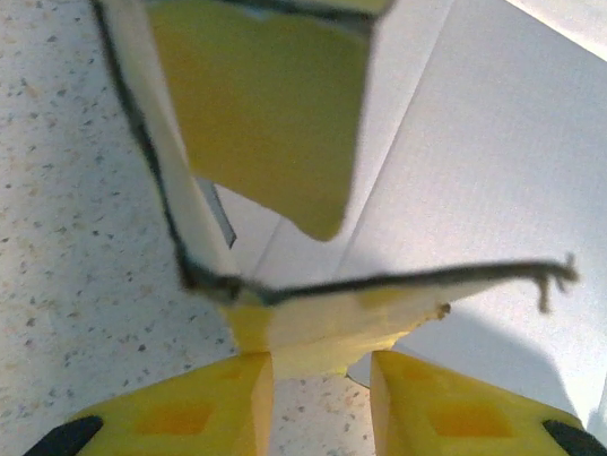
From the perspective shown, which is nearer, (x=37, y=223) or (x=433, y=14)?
(x=37, y=223)

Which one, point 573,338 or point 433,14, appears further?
point 433,14

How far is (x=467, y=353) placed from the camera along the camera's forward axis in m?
0.184

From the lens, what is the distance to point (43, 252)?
0.525 feet

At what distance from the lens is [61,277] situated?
0.524 ft

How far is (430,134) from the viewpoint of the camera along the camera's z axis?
0.662 ft

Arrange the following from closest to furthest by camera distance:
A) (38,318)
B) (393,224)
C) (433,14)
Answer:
1. (38,318)
2. (393,224)
3. (433,14)

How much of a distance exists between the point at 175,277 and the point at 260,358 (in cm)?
9.1

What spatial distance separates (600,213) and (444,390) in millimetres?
190

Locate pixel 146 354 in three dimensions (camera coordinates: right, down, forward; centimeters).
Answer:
(-5.6, 4.5, 16.0)

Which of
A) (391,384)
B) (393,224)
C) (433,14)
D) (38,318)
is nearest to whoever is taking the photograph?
(391,384)

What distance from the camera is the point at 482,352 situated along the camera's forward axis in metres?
0.186

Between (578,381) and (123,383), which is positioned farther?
(578,381)

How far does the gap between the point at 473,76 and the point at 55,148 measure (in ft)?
0.622

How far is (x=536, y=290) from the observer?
197 millimetres

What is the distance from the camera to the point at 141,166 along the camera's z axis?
173 mm

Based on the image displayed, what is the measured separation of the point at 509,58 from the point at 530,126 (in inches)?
1.49

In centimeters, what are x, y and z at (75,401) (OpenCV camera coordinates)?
(-7.8, 5.9, 15.3)

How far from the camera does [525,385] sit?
187 millimetres

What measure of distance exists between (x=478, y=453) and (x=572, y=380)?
169 mm

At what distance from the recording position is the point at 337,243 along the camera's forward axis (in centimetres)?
18.2

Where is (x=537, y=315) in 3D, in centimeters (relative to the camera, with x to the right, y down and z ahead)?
(10.5, 3.9, 19.5)

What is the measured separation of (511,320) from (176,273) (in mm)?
143
